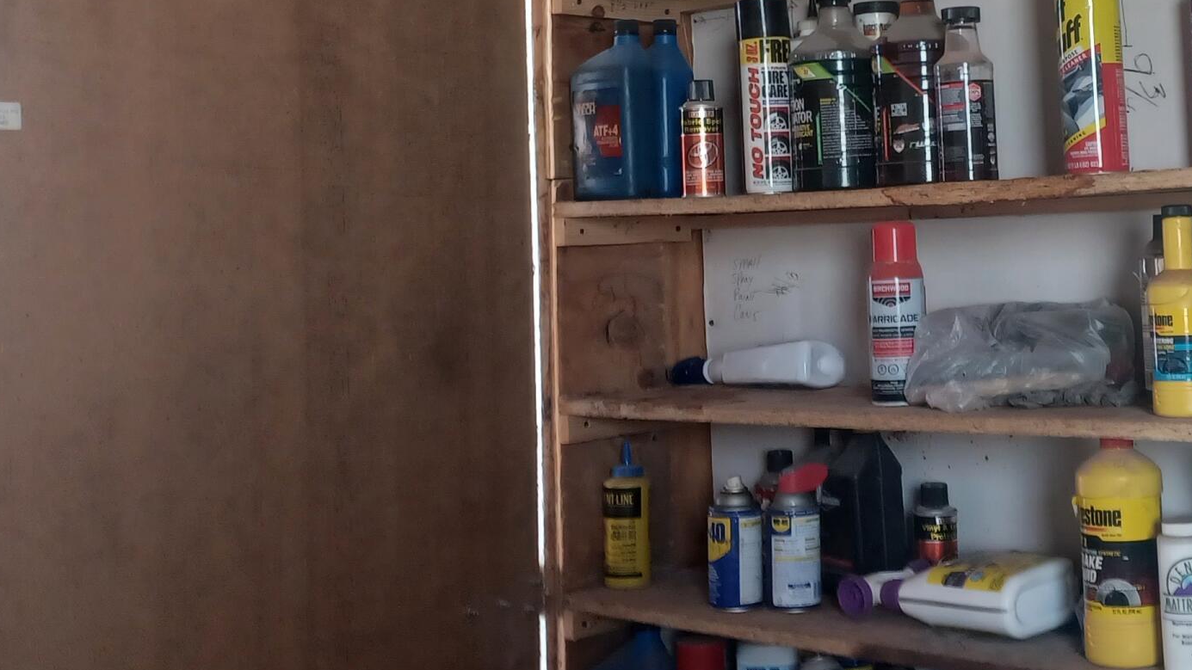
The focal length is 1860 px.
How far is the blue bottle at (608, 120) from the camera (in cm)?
251.0
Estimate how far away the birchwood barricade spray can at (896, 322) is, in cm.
212.9
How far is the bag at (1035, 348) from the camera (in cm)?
204.4
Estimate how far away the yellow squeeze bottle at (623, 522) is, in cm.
251.5
